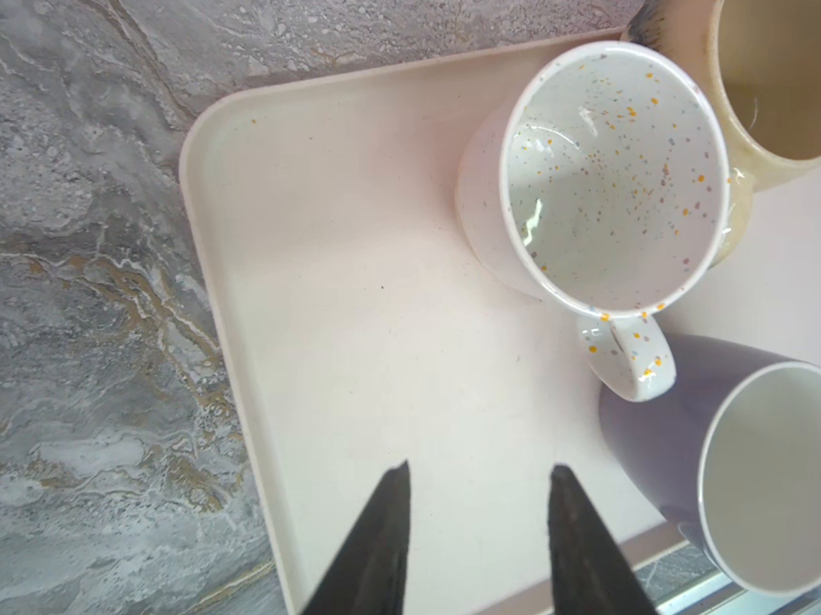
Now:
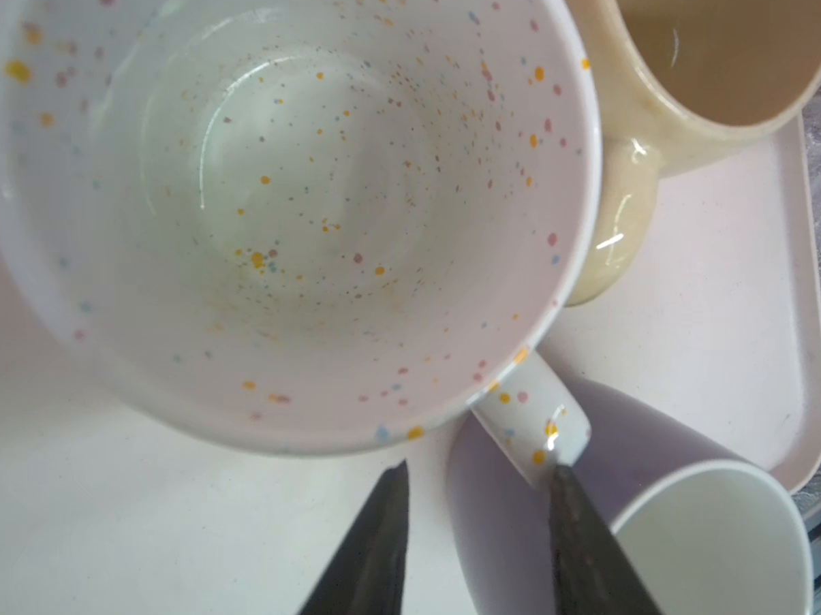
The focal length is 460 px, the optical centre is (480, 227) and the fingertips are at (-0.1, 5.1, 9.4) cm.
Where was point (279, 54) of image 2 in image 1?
[534, 123]
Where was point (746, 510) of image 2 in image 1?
[813, 405]
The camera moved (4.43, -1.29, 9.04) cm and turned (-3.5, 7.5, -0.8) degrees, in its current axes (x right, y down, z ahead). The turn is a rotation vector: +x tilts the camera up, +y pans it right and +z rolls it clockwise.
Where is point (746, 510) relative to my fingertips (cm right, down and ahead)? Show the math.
Match in image 1: (813, 405)
Lens distortion: small
With the camera's turn undone = (813, 405) rotated by (3.5, -7.5, 0.8) degrees = (721, 365)
Shift in y = 365 - 510 = -145 px
Pixels from centre = 365 - 227 = 138 px
Depth = (focal length * move down - pixels from centre * move ahead) / shift = (460 * (-1.29) - 138 * 9.04) / (-145) = (-593.4 - 1247.52) / (-145) = -1840.92 / (-145) = 12.7 cm
Right of the camera ~ 7.4 cm
Down from the camera ~ 7.3 cm
Offset = (right, down, depth) - fingertips = (7.4, 7.3, 12.7) - (-0.1, 5.1, 9.4) = (7.5, 2.2, 3.3) cm
Would closing now pinch that exact spot? no
